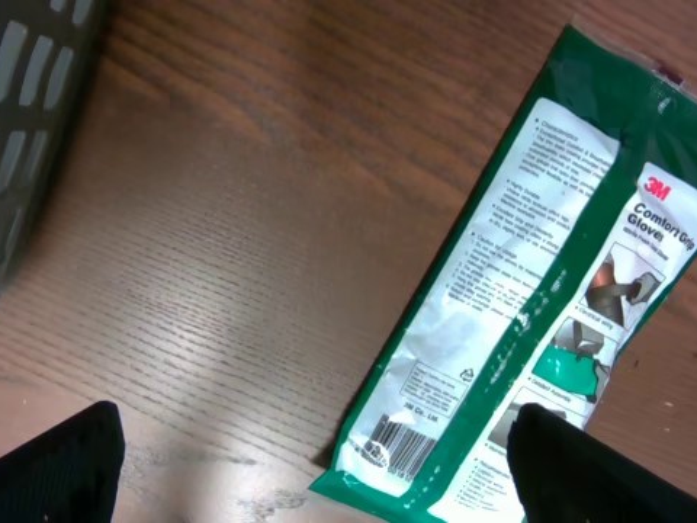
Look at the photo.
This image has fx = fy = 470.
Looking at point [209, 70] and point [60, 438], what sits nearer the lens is point [60, 438].
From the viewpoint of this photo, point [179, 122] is twenty-four centimetres away.
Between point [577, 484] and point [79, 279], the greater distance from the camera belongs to point [79, 279].
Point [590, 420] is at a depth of thirty-one centimetres.
